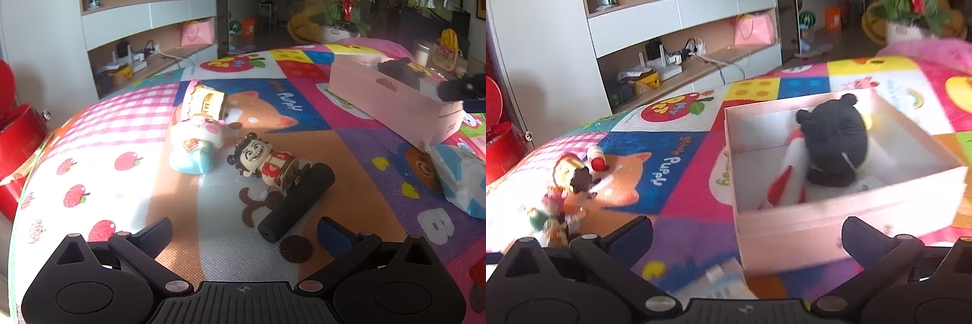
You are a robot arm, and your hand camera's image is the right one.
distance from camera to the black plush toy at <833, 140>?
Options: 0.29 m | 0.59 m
0.29 m
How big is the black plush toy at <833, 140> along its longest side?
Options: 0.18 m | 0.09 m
0.09 m
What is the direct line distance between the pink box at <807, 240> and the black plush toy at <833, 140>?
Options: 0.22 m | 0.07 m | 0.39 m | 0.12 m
0.12 m
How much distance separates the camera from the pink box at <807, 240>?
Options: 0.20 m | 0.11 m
0.20 m
